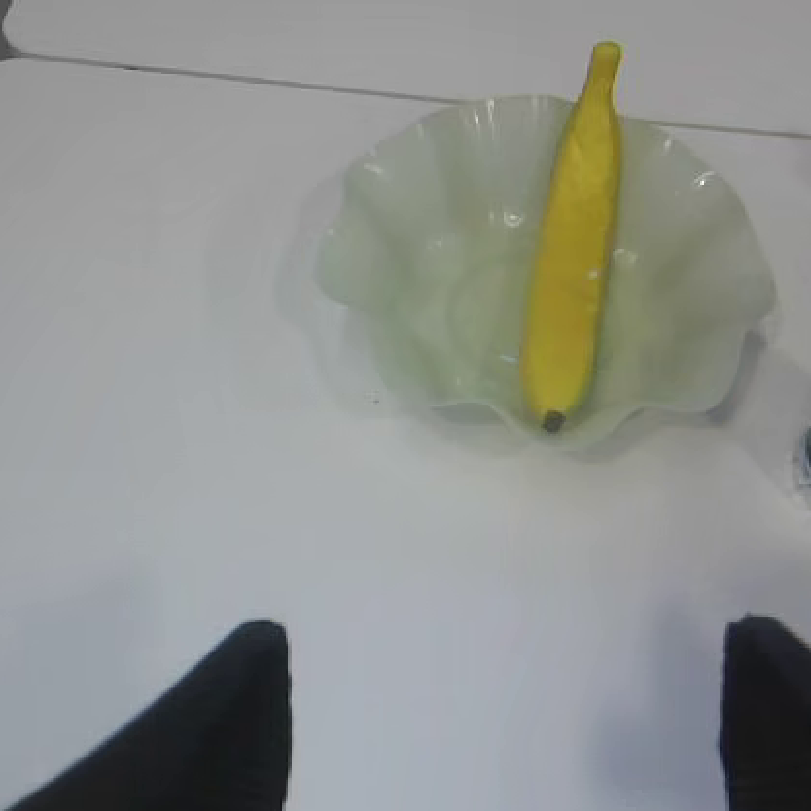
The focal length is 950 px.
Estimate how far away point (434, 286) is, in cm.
50.9
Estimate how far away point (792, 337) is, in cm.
51.9
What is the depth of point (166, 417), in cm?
45.9
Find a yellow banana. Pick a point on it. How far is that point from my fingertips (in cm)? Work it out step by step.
Where the fingertips would meet: pixel (507, 687), depth ≈ 12.0 cm
Yellow banana: pixel (576, 228), depth ≈ 48.5 cm
Forward = object depth − fingertip depth = 48.5 − 12.0 = 36.5 cm
Right of the fingertips ≈ 4.2 cm
Down from the fingertips ≈ -13.6 cm
Straight-line distance = √(forward² + right² + down²) = √(36.5² + 4.2² + (-13.6)²) = 39.2 cm
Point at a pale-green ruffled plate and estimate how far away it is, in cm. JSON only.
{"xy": [430, 244], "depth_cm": 51.1}
